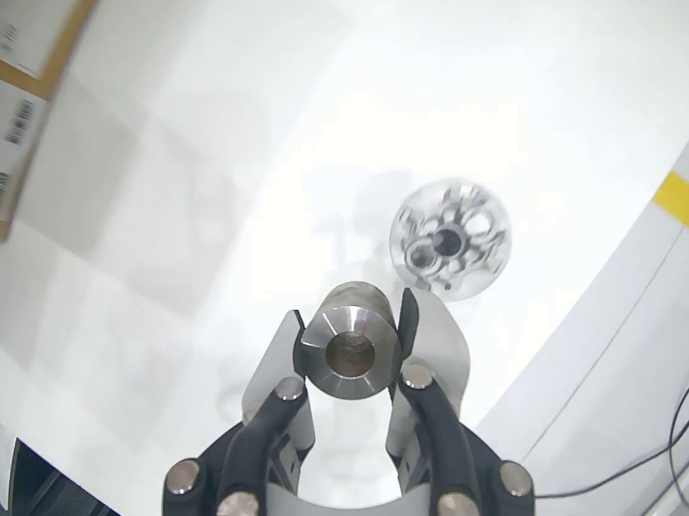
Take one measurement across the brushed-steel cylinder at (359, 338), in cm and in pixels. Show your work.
True size ≈ 3.5 cm
Opposite edges: (302, 351), (396, 331)
Size in pixels = √((396 − 302)² + (351 − 331)²) = 96 px
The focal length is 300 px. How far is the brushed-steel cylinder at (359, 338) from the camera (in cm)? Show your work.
Distance = focal length × true size / size in pixels = 300 × 3.5 / 96 = 10.9 cm
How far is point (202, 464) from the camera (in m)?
0.07
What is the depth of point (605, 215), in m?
0.19
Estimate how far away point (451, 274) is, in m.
0.14
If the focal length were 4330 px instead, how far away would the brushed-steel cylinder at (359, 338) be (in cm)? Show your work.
Distance = focal length × true size / size in pixels = 4330 × 3.5 / 96 = 157.9 cm
